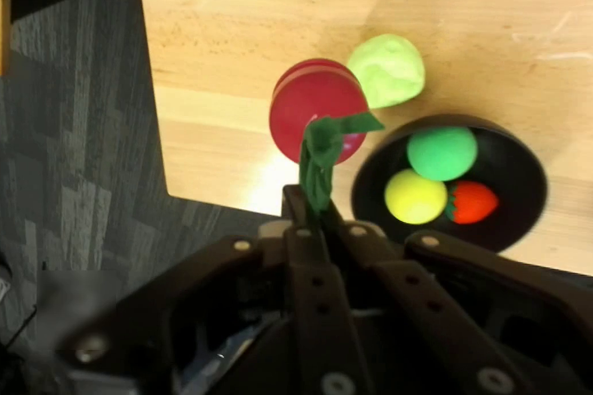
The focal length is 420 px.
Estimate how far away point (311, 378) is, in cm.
6.9
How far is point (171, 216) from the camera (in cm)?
168.5
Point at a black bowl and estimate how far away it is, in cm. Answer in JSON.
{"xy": [519, 168], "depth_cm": 38.9}
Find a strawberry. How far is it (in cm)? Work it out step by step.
Position in the image: (474, 201)
Endpoints: (475, 181), (476, 223)
Size in the image = √((476 - 475)² + (223 - 181)²) = 42 px
Actual size ≈ 4.2 cm
Depth = focal length · actual size / size in the image = 420 · 4.2 / 42 = 42.0 cm
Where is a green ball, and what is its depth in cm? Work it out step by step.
Position in the image: (442, 152)
Endpoints: (442, 127), (442, 181)
Size in the image = 181 - 127 = 54 px
Actual size ≈ 5.0 cm
Depth = focal length · actual size / size in the image = 420 · 5.0 / 54 = 38.9 cm
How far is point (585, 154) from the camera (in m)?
0.388
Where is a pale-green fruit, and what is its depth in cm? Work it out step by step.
Position in the image: (388, 71)
Endpoints: (371, 38), (405, 101)
Size in the image = √((405 - 371)² + (101 - 38)²) = 72 px
Actual size ≈ 6.3 cm
Depth = focal length · actual size / size in the image = 420 · 6.3 / 72 = 36.8 cm
